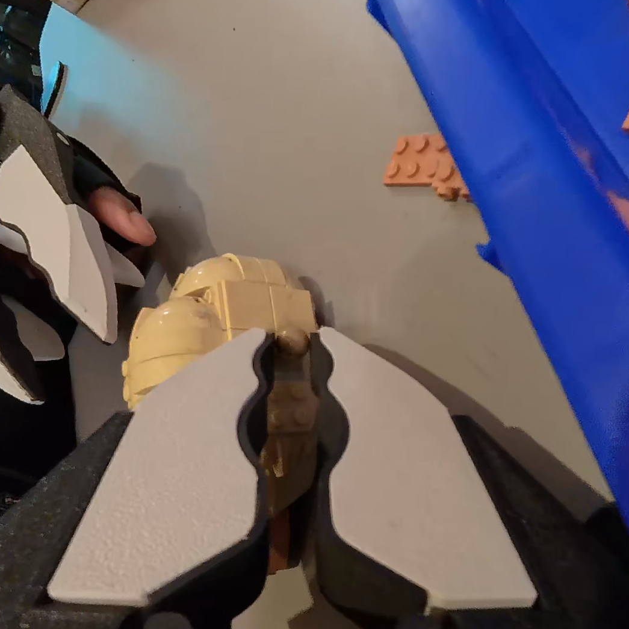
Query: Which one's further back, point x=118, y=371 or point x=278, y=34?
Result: Point x=118, y=371
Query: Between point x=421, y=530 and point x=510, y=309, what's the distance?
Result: 7.7 centimeters
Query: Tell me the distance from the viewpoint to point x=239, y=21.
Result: 29.2 centimeters
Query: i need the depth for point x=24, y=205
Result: 19.7 centimeters
